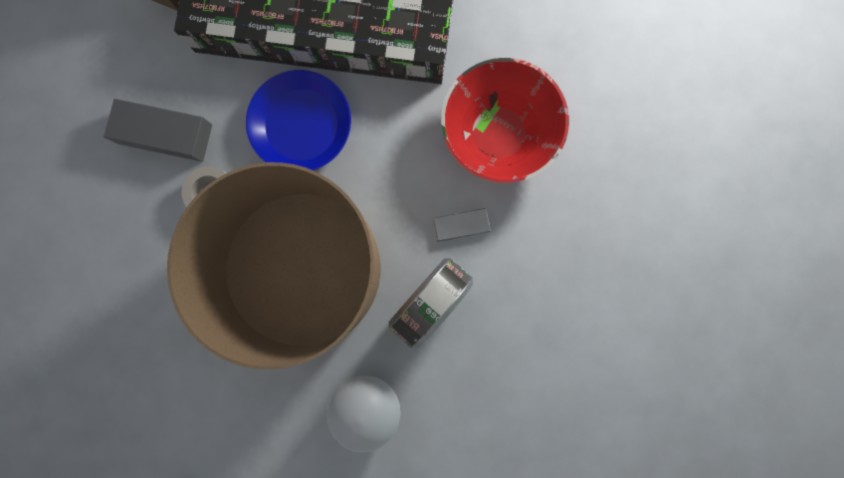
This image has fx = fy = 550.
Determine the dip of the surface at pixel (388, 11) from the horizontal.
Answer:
0 degrees.
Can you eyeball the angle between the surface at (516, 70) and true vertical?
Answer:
30 degrees.
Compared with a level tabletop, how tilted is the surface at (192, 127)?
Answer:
1 degree.
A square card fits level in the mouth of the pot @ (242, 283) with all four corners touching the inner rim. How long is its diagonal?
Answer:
15.8 centimetres.
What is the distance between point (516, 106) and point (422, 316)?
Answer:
23.8 centimetres.
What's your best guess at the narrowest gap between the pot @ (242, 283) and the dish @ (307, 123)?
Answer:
1.5 centimetres.
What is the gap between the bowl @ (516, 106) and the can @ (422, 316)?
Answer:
7.9 centimetres.
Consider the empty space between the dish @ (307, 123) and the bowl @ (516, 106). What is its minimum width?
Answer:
9.3 centimetres.
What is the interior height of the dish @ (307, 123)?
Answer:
1.3 centimetres.
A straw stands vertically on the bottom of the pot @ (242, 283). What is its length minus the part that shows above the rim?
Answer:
11.4 centimetres.
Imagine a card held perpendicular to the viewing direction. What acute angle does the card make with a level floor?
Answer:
5 degrees.
